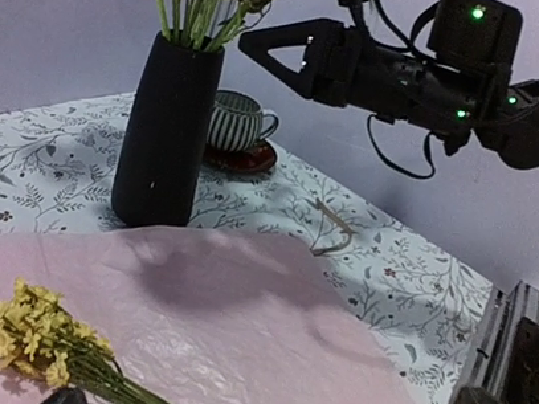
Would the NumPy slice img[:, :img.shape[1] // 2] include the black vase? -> yes
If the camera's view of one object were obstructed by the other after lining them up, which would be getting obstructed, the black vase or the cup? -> the cup
